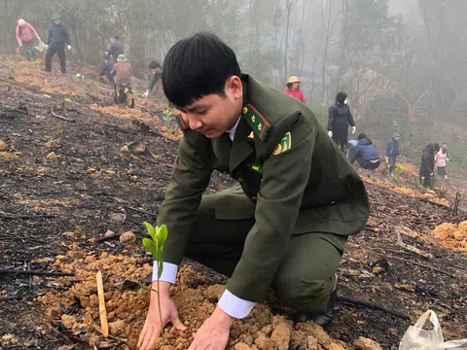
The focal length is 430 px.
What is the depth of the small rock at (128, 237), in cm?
257.6
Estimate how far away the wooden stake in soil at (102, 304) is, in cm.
181.7
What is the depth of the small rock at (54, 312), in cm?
178.1
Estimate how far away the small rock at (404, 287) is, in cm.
267.0
